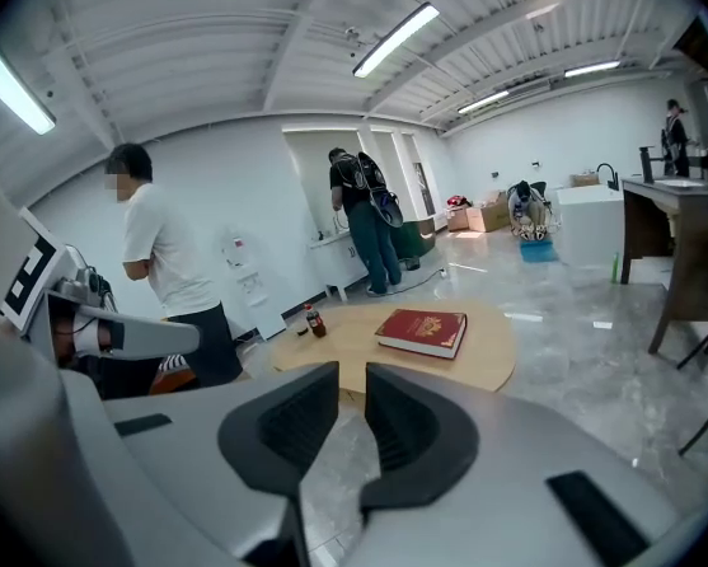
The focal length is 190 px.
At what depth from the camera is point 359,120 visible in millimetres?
2948

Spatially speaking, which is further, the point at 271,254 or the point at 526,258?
the point at 271,254

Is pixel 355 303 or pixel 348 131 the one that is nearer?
pixel 355 303

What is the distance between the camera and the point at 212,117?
61.66 inches

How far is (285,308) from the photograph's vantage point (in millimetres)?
2539

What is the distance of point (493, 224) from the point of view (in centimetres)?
302.4

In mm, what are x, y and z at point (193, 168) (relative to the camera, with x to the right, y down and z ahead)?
(-1935, -1346, 1676)

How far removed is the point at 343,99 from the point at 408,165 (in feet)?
6.770

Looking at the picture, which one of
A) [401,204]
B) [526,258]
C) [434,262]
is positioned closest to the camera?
[526,258]

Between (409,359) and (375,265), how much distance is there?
1546 mm

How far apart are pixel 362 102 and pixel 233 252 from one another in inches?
133.74

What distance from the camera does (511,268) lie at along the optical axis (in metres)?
1.651

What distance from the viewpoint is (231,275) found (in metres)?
1.834

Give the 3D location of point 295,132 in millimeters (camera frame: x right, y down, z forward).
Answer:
(-920, -2325, 2420)

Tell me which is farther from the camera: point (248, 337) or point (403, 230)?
point (403, 230)

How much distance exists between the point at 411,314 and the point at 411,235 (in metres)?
2.320

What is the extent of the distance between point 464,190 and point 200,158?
625.2 cm

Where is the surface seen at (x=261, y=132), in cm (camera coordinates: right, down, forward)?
(-129.6, -205.9, 205.8)

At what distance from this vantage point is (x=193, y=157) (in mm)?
1648

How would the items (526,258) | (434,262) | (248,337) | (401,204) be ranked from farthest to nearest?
1. (401,204)
2. (434,262)
3. (248,337)
4. (526,258)

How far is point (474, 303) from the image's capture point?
69.4 centimetres

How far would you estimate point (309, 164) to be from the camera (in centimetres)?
259.0

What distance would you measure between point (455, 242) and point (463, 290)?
1898mm
